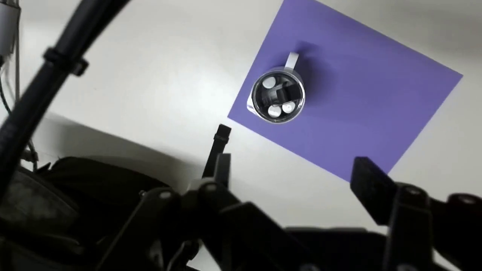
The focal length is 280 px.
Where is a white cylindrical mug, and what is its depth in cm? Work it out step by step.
Position in the image: (278, 97)
Endpoints: (265, 72), (298, 114)
Apparent size = sqrt((298 - 265)^2 + (114 - 72)^2) = 53 px
True size ≈ 8.4 cm
Distance = focal length * true size / apparent size = 280 * 8.4 / 53 = 44.4 cm
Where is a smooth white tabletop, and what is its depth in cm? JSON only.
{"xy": [150, 79], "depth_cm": 56.7}
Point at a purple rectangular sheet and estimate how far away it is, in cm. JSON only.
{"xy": [373, 101], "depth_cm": 49.9}
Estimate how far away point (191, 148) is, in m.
0.60
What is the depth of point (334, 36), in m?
0.48
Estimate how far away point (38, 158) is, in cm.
68.7
